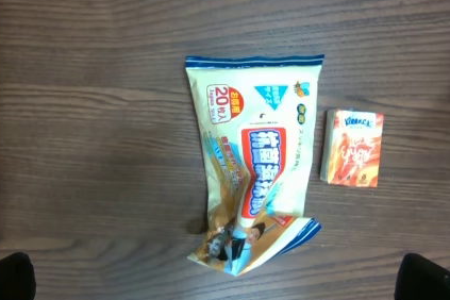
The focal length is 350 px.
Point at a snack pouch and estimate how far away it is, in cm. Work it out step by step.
Location: (253, 92)
Endpoints: (254, 58), (256, 267)
Size in the image = √((256 − 254)² + (267 − 58)²) = 209 px
Actual size ≈ 20.0 cm
Distance = focal length × actual size ÷ size in the image = 350 × 20.0 ÷ 209 = 33.5 cm
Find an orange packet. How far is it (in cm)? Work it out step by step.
Location: (350, 166)
Endpoints: (348, 185), (355, 112)
Size in the image = √((355 − 348)² + (185 − 112)²) = 73 px
Actual size ≈ 7.2 cm
Distance = focal length × actual size ÷ size in the image = 350 × 7.2 ÷ 73 = 34.5 cm
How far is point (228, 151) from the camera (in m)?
0.327
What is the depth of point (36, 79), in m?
0.356
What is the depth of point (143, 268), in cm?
36.9
